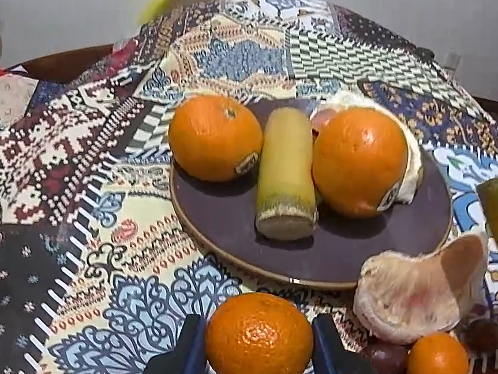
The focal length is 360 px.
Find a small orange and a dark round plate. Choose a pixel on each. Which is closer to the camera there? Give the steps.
Small orange: pixel (258, 337), depth: about 10.0 cm
Dark round plate: pixel (217, 213), depth: about 21.1 cm
Comparison: 10.0 < 21.1
Closer to the camera: small orange
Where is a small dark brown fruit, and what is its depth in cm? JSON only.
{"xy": [483, 335], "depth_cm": 17.0}
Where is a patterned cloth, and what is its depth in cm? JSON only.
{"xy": [47, 267], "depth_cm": 17.8}
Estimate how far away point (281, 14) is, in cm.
49.1
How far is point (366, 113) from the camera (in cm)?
19.2
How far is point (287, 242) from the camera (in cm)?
20.6
